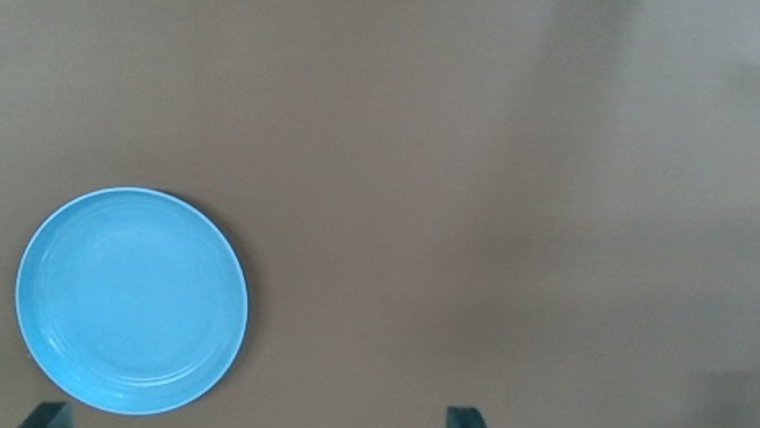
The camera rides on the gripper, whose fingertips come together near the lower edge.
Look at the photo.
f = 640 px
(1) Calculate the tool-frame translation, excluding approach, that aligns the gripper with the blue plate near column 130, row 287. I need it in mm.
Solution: left by 141; down by 70
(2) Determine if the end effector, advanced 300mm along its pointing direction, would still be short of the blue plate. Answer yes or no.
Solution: yes
